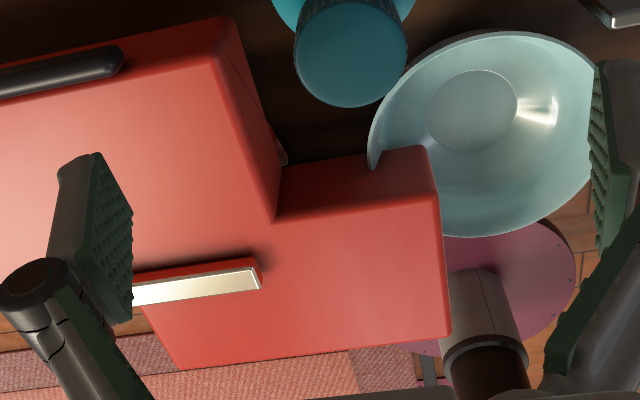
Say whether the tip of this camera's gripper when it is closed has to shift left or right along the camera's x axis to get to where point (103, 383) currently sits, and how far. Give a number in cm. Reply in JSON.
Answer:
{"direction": "left", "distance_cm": 4.2}

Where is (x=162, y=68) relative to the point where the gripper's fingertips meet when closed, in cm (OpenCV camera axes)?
(-8.5, -5.0, 11.3)

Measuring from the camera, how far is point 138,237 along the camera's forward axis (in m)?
0.34

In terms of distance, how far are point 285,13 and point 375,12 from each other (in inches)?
3.03

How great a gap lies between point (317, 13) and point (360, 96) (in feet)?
0.09

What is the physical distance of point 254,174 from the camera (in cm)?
31.0

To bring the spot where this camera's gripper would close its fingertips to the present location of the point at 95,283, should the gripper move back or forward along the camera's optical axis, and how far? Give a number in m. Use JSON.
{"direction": "back", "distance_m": 0.032}

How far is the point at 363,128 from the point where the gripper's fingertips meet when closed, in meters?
0.24

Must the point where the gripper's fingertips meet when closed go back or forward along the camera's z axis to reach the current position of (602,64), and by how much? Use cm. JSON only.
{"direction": "back", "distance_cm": 1.9}

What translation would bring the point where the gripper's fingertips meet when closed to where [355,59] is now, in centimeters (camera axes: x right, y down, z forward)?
(0.4, -2.3, -0.8)

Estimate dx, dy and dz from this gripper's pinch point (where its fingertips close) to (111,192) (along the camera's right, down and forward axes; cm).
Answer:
(-6.6, 1.4, -0.3)

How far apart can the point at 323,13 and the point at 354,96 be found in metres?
0.03

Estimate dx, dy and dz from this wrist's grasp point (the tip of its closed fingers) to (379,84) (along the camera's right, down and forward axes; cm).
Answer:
(1.1, -1.7, -0.3)

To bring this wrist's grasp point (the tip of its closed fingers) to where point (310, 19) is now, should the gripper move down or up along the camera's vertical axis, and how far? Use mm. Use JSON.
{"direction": "up", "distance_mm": 32}

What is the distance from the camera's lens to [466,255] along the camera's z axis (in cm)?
112.6

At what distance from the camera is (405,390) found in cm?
6.8

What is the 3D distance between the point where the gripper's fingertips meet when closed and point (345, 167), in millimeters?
200

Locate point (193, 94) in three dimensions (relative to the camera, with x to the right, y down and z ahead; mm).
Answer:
(-66, -55, 278)

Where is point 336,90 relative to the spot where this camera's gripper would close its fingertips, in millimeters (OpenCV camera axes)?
(-1, -15, -2)

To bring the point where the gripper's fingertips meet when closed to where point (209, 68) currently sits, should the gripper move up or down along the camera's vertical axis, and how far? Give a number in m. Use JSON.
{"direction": "up", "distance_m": 0.050}
